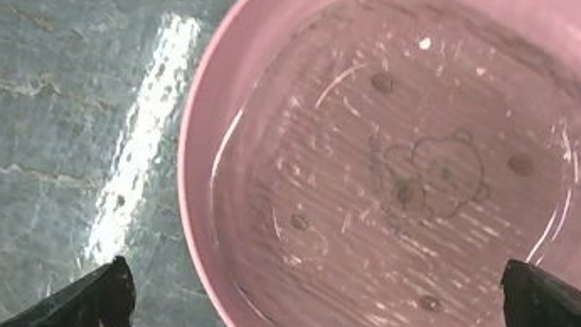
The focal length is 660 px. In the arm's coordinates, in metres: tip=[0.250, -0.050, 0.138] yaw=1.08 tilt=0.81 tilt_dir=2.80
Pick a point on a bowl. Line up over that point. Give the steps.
Bowl: pixel (453, 88)
Going straight down, the gripper lands at: (366, 223)
Error right in the picture ≈ 0.034 m
Error up in the picture ≈ 0.053 m
Picture right, in the arm's axes = (cos(yaw), sin(yaw)) = (cos(1.08), sin(1.08)) = (0.471, 0.882)
Picture up, in the arm's axes = (-sin(yaw), cos(yaw)) = (-0.882, 0.471)
Move = error right · picture right + error up · picture up = 0.034 · (0.471, 0.882) + 0.053 · (-0.882, 0.471) = (-0.031, 0.055) m
New position = tip + move = (0.250, -0.050) + (-0.031, 0.055) = (0.219, 0.005) m
Distance to move = √((-0.031)² + 0.055²) = 0.063 m
Lined up already (within 0.02 m)? 0.063 ≥ 0.02, so no
